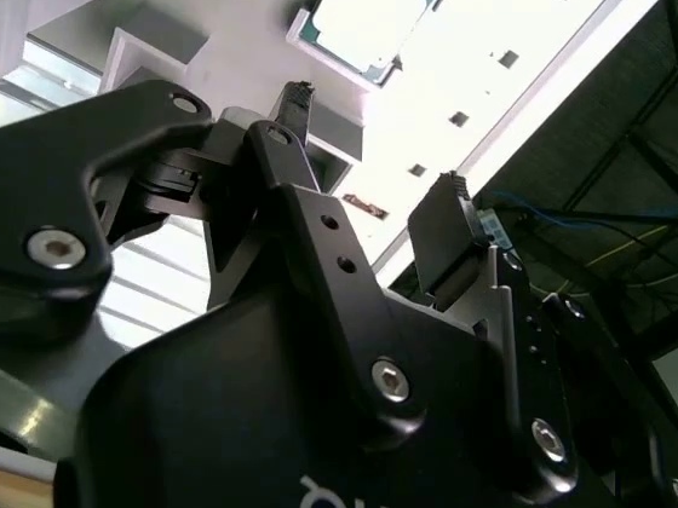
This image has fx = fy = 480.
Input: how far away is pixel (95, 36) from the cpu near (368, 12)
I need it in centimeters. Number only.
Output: 14.3
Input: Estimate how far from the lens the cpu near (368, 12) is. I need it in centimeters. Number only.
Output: 21.7
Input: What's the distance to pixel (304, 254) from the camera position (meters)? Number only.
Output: 0.083
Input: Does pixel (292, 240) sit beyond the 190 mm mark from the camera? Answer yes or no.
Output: no
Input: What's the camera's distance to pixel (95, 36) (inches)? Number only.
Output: 9.6
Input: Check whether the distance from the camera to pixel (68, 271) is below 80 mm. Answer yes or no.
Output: yes
